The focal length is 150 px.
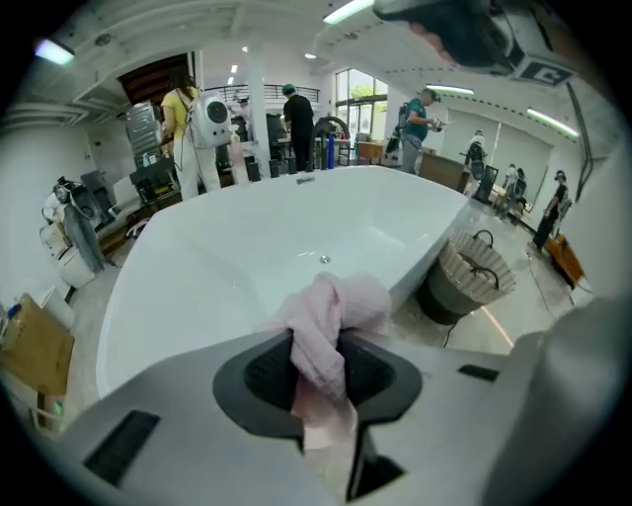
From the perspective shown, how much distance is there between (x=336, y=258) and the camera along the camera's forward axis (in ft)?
3.09

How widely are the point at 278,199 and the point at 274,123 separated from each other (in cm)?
288.1

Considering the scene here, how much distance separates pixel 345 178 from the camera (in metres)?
0.89

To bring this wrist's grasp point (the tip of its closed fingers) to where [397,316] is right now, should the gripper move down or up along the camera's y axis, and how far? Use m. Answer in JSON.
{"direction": "down", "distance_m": 0.295}

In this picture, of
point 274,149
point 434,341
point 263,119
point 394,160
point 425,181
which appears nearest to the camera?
point 434,341

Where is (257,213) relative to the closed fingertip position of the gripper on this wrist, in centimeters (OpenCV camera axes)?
(-28.7, -24.4, 58.1)

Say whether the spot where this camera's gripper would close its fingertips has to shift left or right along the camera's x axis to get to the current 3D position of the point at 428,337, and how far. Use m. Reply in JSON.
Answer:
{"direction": "right", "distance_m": 0.580}

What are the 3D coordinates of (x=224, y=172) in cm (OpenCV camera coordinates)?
(-171.1, -153.8, 239.7)

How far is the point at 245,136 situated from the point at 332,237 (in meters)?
2.83

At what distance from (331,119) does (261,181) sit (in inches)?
17.00

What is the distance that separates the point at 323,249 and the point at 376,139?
23.262 ft

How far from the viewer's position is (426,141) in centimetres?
386.8

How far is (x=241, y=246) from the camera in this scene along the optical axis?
708 millimetres

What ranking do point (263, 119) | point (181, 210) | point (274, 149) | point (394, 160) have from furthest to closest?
point (394, 160) > point (274, 149) > point (263, 119) > point (181, 210)

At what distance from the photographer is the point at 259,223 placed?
0.72 meters

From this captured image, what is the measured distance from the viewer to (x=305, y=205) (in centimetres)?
81.5

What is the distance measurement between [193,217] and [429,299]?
122.7cm

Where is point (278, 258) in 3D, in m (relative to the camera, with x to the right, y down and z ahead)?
(-0.206, 0.032, 0.855)

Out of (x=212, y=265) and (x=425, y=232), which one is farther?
(x=425, y=232)

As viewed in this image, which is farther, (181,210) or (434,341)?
(434,341)

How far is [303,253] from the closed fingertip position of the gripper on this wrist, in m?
0.83

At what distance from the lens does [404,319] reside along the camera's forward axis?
0.70m

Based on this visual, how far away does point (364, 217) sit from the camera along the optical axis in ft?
3.69

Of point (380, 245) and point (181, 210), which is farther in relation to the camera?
point (380, 245)

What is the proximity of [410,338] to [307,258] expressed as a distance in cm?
73.2

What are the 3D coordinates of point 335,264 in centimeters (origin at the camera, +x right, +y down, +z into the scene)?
(12.7, 7.0, 90.3)

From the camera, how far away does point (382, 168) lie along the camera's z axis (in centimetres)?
103.2
